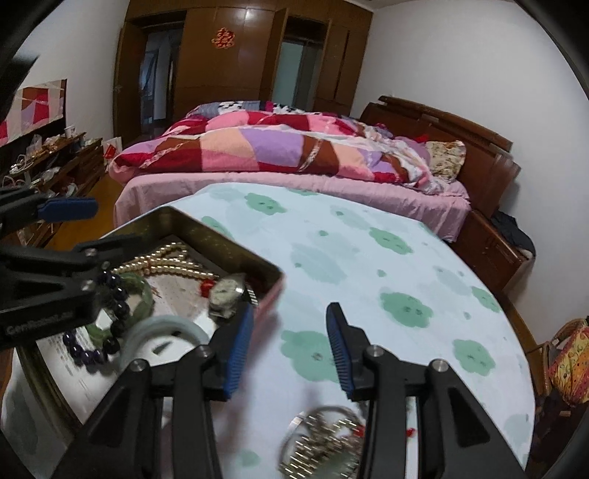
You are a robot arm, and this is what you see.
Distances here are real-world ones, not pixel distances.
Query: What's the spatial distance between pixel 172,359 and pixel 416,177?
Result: 130.6 centimeters
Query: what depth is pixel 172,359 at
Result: 13.7 centimeters
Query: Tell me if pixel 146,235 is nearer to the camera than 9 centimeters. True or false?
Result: false
